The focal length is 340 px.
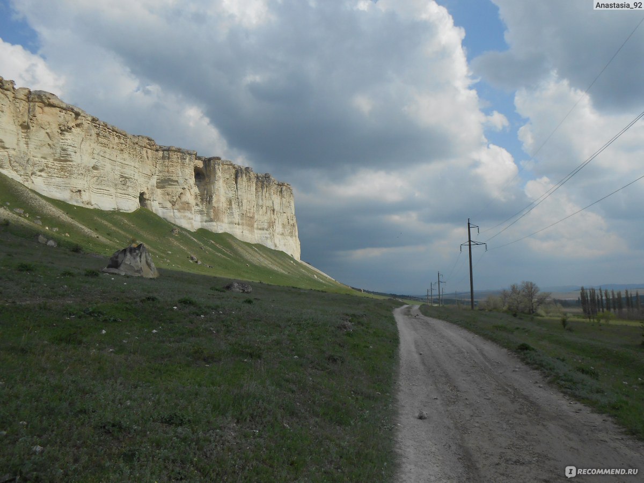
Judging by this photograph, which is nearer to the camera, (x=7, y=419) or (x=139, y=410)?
(x=7, y=419)

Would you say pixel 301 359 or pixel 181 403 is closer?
pixel 181 403

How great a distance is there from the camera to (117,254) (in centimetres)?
3241

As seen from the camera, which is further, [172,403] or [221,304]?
[221,304]

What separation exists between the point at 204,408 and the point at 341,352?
8745mm

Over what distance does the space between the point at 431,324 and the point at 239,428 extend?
1073 inches

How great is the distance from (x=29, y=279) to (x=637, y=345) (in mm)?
40558

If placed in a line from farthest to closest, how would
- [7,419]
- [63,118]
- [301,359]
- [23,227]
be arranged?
[63,118]
[23,227]
[301,359]
[7,419]

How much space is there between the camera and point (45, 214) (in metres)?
52.9

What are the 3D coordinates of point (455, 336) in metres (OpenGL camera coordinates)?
(9.51, -6.79, -24.50)

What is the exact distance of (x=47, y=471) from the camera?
15.5 ft

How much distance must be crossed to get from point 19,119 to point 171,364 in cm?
7298

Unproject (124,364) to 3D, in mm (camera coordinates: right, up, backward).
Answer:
(-5463, -3387, -9492)

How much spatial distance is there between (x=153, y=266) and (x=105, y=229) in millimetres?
36341

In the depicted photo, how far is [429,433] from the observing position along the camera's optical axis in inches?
367

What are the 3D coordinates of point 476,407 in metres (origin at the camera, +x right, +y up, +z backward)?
(5.03, -5.40, -11.16)

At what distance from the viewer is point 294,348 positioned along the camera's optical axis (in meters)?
14.6

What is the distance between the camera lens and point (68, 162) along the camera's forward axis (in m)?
65.6

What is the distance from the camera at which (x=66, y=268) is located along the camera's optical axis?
26766 mm

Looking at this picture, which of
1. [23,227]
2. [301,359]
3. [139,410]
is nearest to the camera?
[139,410]

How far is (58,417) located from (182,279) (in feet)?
114

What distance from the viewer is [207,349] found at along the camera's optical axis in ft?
39.9

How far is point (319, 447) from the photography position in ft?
25.0
